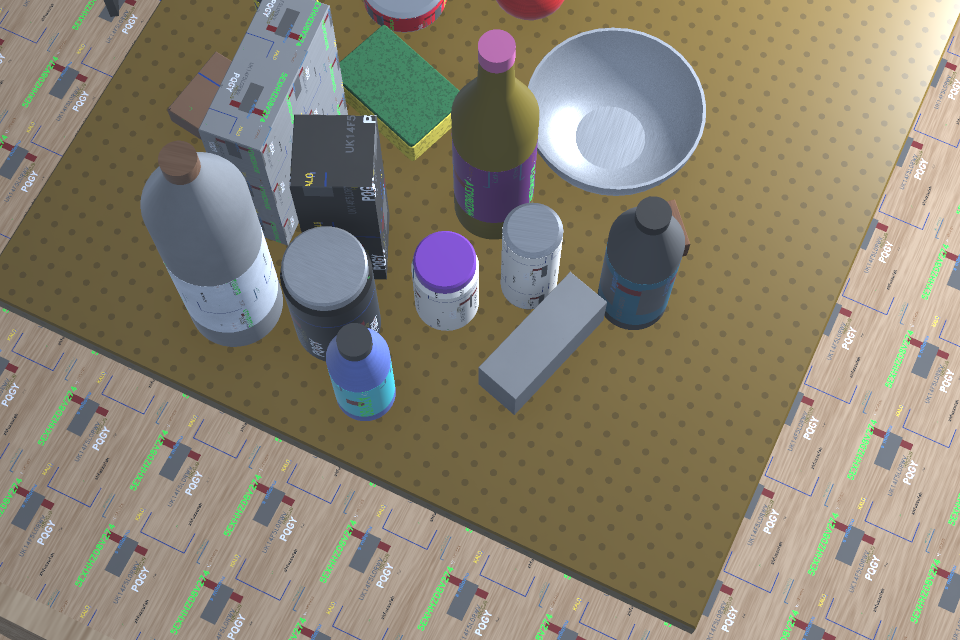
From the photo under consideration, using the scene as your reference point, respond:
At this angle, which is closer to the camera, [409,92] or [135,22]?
[409,92]

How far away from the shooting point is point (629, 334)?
1.487 m

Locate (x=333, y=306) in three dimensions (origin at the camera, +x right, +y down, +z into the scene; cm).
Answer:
(-12.4, -1.1, 134.3)

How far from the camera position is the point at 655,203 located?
131.9 centimetres

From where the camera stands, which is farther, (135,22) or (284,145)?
(135,22)

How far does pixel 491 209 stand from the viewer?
1.454 meters

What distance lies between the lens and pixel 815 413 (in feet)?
7.625

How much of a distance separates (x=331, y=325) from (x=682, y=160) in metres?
0.366

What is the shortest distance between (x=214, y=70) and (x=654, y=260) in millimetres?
497

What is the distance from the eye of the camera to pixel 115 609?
222.5 cm

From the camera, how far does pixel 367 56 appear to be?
5.071 feet

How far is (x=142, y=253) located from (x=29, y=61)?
1.138 meters

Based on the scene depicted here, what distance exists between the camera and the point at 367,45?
1.550m

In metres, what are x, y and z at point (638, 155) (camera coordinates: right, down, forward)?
(0.155, -0.160, 1.547)

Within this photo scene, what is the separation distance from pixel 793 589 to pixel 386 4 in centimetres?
109.9

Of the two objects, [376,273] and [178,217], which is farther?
[376,273]

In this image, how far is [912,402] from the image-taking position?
233.0cm
